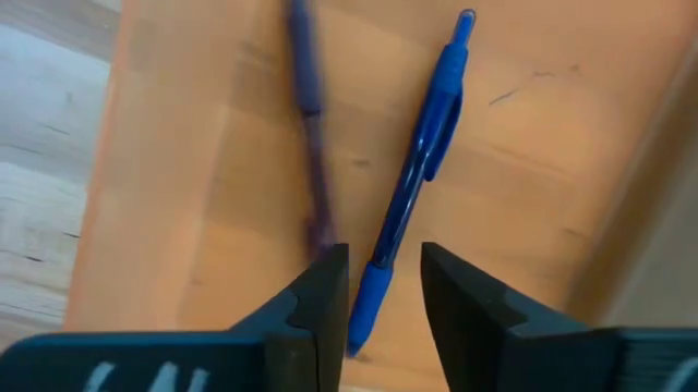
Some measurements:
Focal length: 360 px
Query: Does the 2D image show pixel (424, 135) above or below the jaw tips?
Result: Above.
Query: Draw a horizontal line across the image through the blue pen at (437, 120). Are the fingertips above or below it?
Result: Below.
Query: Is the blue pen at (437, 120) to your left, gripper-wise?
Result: No.
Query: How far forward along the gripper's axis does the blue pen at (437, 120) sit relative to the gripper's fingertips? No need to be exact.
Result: 0.04 meters.
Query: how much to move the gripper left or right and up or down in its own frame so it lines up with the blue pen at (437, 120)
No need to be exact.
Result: Right: 0.02 meters, then up: 0.04 meters.
